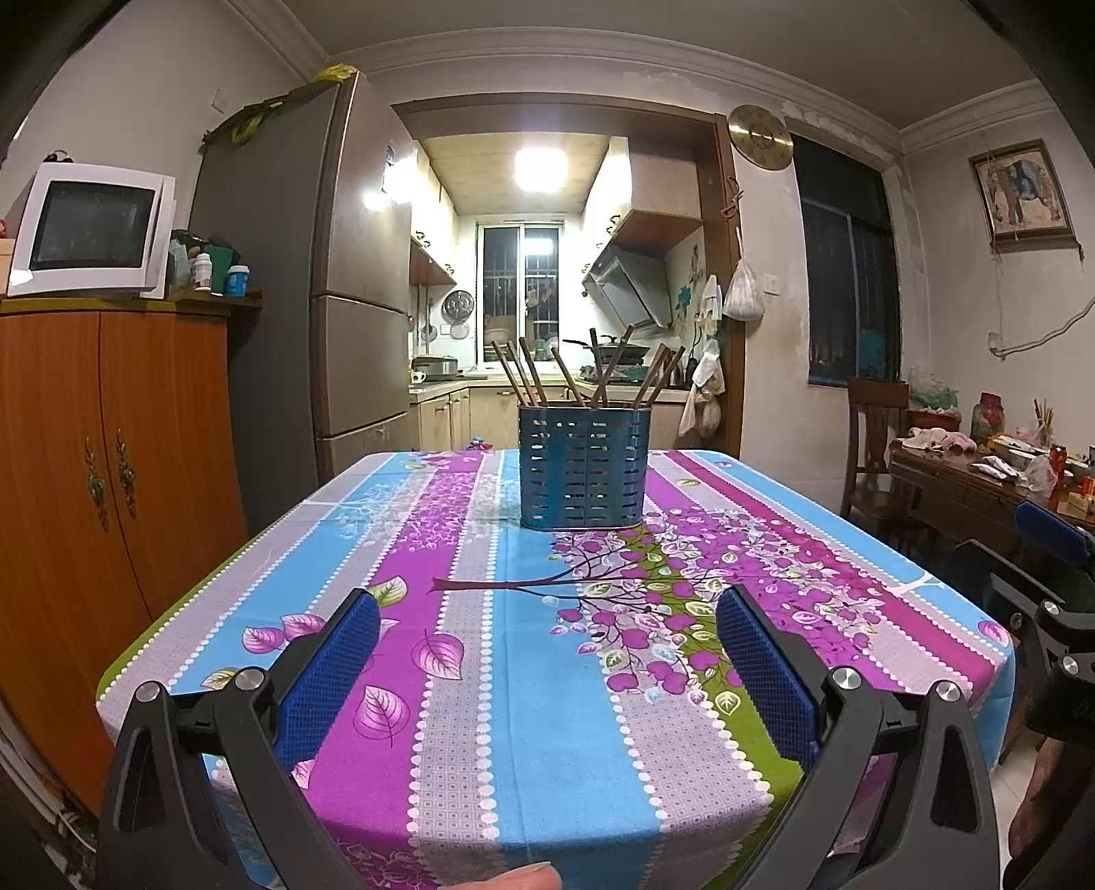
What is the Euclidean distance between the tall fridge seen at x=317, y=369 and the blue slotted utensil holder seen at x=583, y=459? Roughly 75.4 cm in a straight line.
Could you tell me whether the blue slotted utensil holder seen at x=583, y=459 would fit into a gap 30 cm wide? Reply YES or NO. YES
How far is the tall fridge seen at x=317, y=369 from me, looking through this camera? Its depth is about 87.9 cm.
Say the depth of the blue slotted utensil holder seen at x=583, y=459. That's 45.8 cm.
